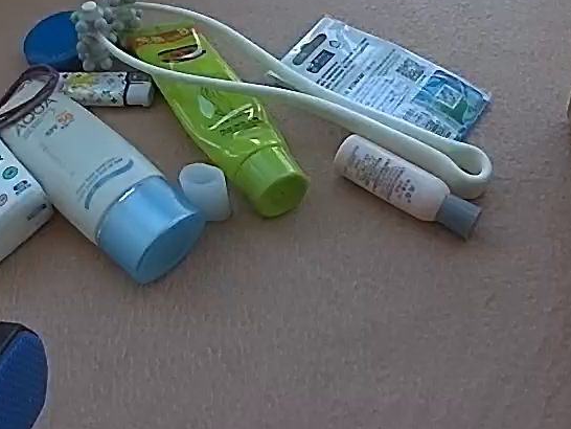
What distance separates the small pale blue cap @ x=151, y=227 from the camera? I need it in mm.
Answer: 266
What distance separates the green cap @ x=272, y=179 from the camera? I need it in mm.
Answer: 283
What's the small pale blue cap @ x=151, y=227's width? I need it in mm.
Answer: 41
camera to the grey cap @ x=458, y=212 distance pls
I need it in mm.
Answer: 281
